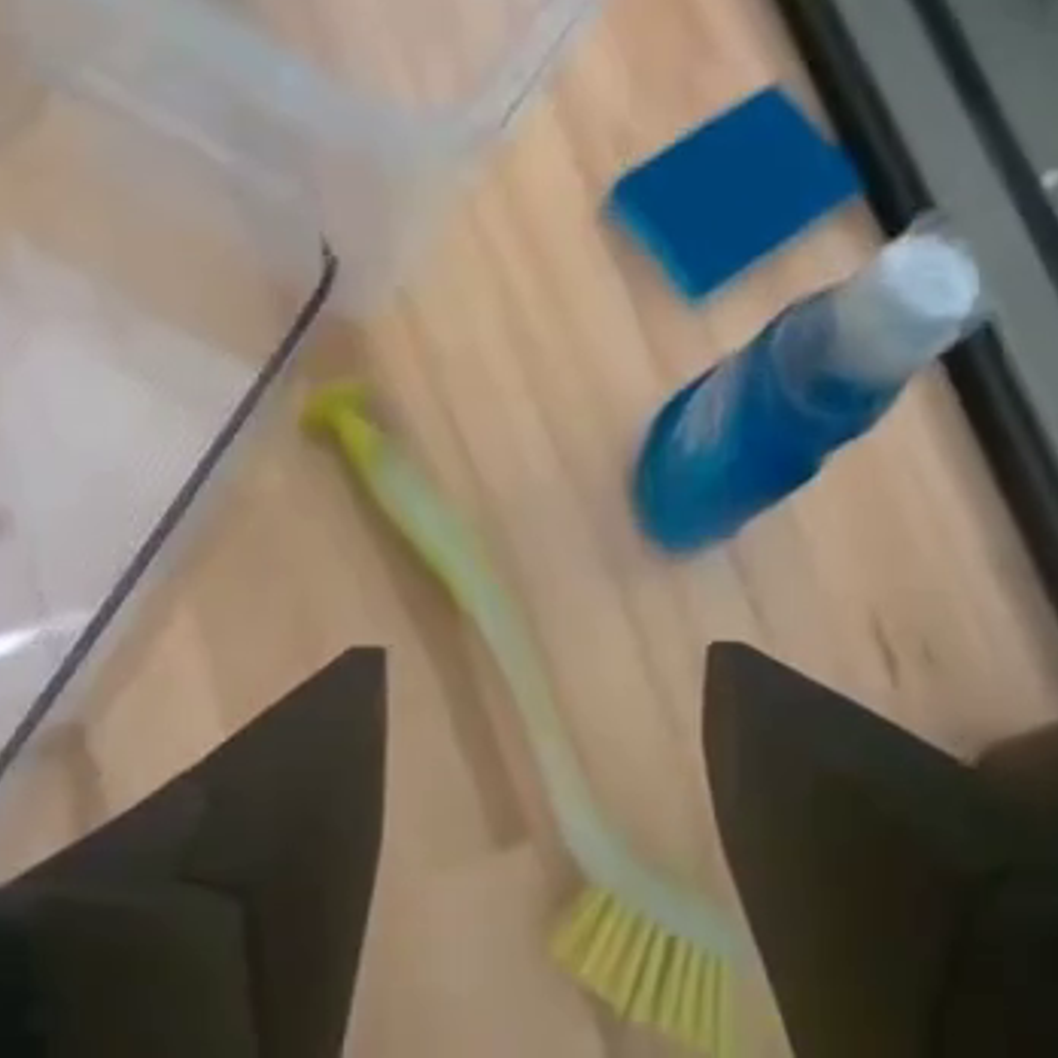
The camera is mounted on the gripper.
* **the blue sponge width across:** 6.3cm.
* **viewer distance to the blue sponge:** 43.5cm.
